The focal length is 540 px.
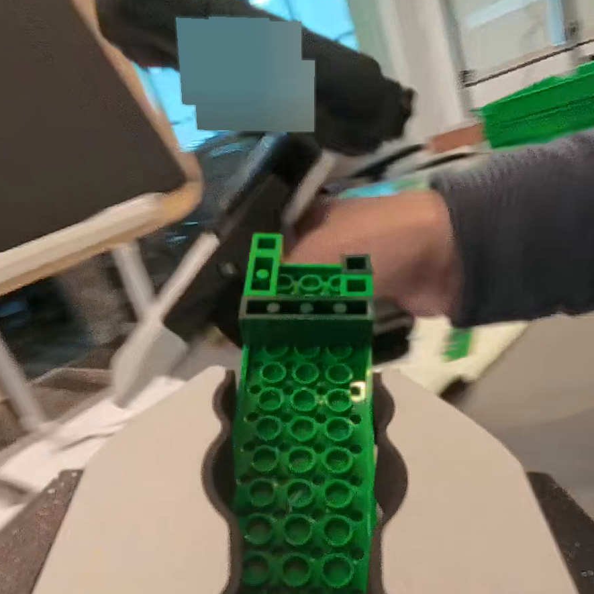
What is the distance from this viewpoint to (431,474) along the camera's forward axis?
0.09 metres

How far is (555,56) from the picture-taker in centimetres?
414.9

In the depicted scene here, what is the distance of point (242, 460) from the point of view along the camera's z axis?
116mm

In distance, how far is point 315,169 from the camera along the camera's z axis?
23.0cm

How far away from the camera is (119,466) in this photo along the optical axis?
90 millimetres

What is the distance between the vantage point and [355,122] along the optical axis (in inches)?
9.61
